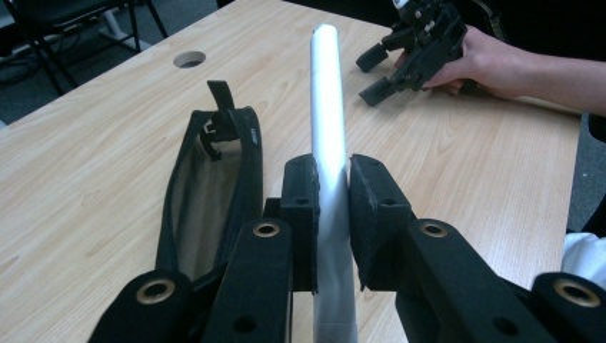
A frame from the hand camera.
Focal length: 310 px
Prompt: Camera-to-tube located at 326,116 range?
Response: Estimated at 4.6 inches.

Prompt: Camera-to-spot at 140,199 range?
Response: Estimated at 12.3 inches.

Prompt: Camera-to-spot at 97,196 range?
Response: Estimated at 12.5 inches.

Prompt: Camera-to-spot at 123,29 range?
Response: Estimated at 67.2 inches.

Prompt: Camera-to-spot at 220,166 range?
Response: Estimated at 13.4 inches.

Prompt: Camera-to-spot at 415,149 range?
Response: Estimated at 13.7 inches.

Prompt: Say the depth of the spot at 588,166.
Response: About 44.2 inches from the camera.

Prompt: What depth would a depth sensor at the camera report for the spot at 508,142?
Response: That's 13.9 inches.

